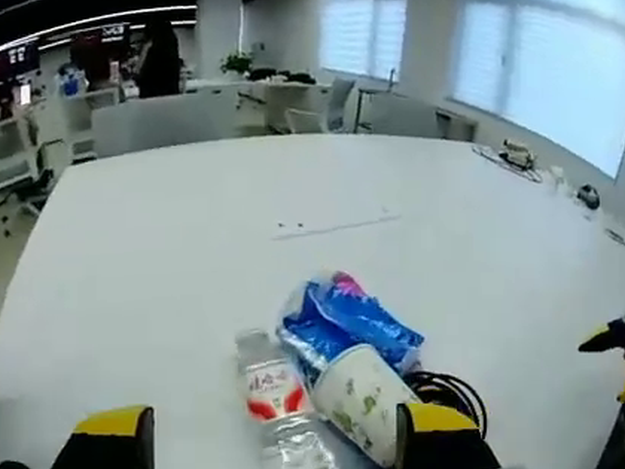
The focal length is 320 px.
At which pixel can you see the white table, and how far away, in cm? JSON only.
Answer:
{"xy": [237, 243], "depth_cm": 48.4}

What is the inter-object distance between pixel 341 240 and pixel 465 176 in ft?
2.287

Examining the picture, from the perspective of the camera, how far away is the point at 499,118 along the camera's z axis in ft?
7.254

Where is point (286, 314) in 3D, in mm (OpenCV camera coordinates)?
(-26, 83, 317)

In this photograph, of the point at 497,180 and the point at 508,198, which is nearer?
the point at 508,198

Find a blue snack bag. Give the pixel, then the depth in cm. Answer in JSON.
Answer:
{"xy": [348, 320], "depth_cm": 31.4}

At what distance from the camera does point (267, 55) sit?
5.363 meters

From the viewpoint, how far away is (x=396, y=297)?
420 mm

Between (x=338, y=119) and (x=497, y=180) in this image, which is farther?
(x=338, y=119)

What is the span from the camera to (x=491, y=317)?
1.328 feet

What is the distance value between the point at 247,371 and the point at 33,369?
0.866ft

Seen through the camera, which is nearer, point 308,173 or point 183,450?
point 183,450

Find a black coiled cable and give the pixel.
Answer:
(453, 392)

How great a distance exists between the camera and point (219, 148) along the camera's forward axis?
2.931 ft

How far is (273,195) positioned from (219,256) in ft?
0.753

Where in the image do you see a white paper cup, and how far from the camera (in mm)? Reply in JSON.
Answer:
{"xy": [363, 399], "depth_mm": 196}

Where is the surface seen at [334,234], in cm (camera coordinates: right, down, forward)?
(3.7, 0.0, 54.0)

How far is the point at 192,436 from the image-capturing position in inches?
8.69

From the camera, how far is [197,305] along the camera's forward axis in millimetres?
359

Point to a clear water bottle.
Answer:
[281, 414]

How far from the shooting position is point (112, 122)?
84.1cm

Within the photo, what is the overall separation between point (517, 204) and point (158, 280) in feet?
3.307
